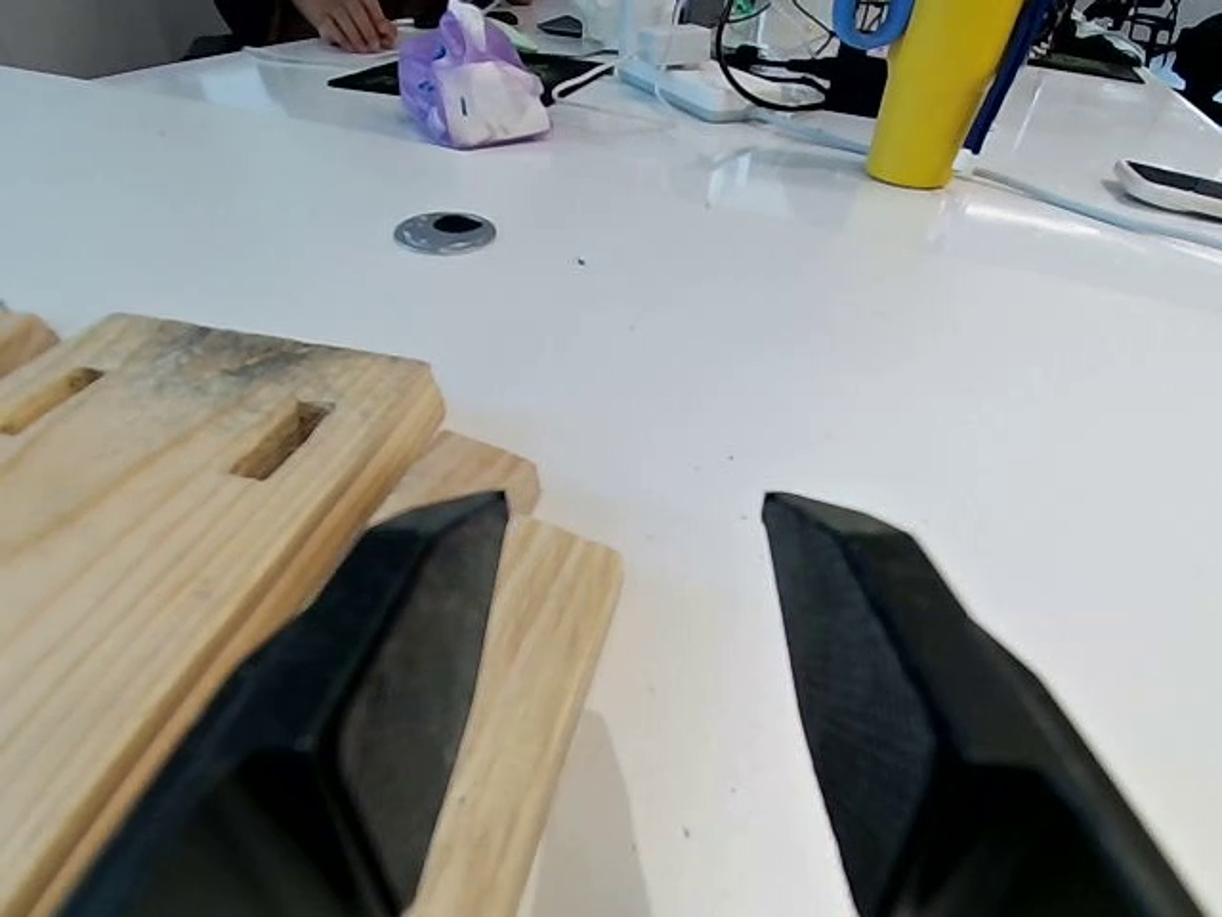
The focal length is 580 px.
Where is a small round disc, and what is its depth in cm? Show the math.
Pixel: (434, 234)
Endpoints: (394, 233), (495, 233)
Size in pixels = 495 − 394 = 101 px
True size ≈ 5.9 cm
Distance = focal length × true size / size in pixels = 580 × 5.9 / 101 = 33.9 cm
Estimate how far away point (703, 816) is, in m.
0.13
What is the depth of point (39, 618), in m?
0.13
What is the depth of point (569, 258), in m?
0.33
